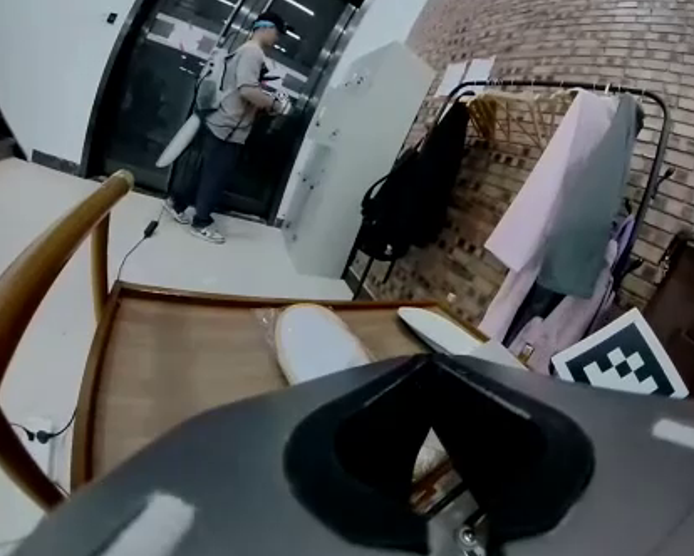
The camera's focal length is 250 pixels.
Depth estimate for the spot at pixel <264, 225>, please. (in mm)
2618 mm
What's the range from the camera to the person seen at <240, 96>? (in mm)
1400 mm
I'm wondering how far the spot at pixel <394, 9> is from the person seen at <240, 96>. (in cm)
199.8 cm
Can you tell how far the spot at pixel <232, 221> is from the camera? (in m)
2.416 m
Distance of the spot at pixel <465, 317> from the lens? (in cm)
112.8 cm
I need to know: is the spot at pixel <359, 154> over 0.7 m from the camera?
Yes
